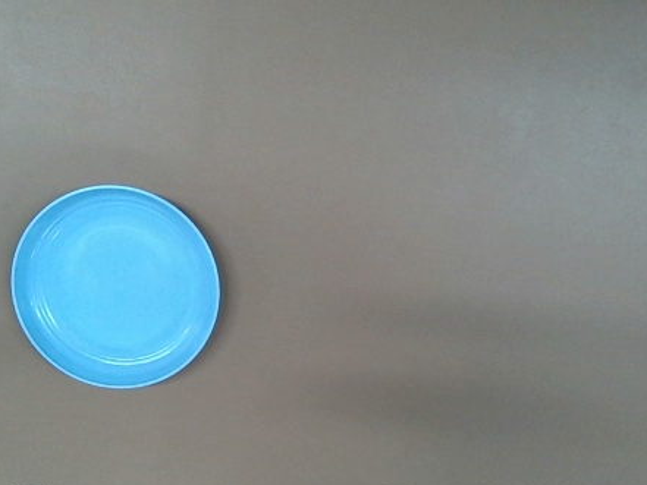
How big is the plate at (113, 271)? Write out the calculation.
Physical span ≈ 19.9 cm
Edge pixels: (12, 287), (219, 287)
Span in the image = 219 - 12 = 207 px
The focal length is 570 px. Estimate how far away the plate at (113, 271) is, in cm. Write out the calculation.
Distance = focal length · physical span / span in the image = 570 · 19.9 / 207 = 54.8 cm
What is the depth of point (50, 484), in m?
0.60
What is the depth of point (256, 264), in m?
0.55
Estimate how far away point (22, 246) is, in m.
0.53
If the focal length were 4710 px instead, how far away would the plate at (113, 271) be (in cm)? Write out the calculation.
Distance = focal length · physical span / span in the image = 4710 · 19.9 / 207 = 452.8 cm
